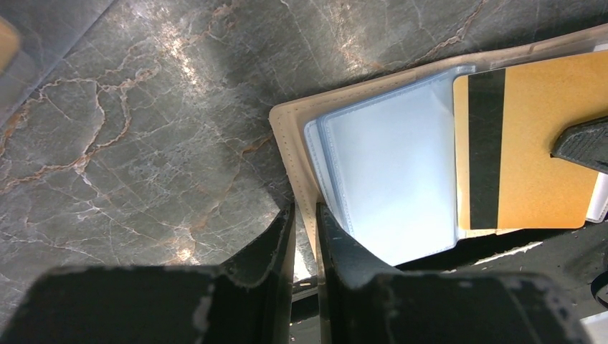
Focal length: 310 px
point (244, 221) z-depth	15 cm
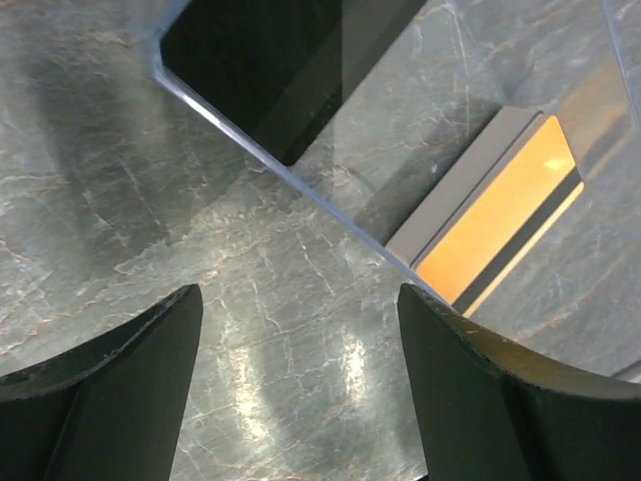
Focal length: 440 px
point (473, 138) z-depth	20 cm
